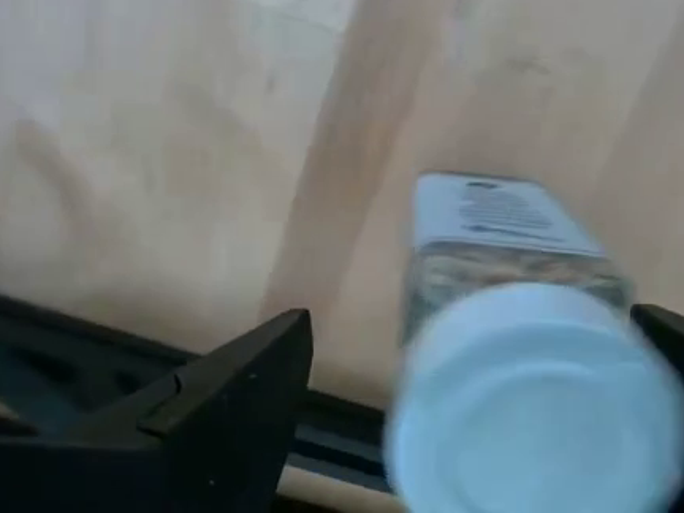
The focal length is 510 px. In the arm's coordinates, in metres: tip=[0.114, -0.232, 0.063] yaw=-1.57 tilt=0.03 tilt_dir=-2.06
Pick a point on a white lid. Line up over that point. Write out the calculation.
White lid: at (532, 387)
Spot straight below the gripper: (466, 322)
Gap right in the image ≈ 0.004 m
Gap up in the image ≈ 0.015 m (measured in the arm's xy plane; from this camera angle, the point appears below the landing spot)
Image right, in the arm's axes = (cos(yaw), sin(yaw)) = (cos(-1.57), sin(-1.57)) = (0.001, -1.000)
Image up, in the arm's axes = (-sin(yaw), cos(yaw)) = (1.000, 0.001)
Move = gap right × image right + gap up × image up = 0.004 × (0.001, -1.000) + 0.015 × (1.000, 0.001) = (0.015, -0.004) m
Goal = tip + move = (0.114, -0.232) + (0.015, -0.004) = (0.129, -0.236) m
Length of the move = √(0.015² + (-0.004)²) = 0.016 m
Lined up before moving (within 0.02 m)? 0.016 < 0.02, so yes
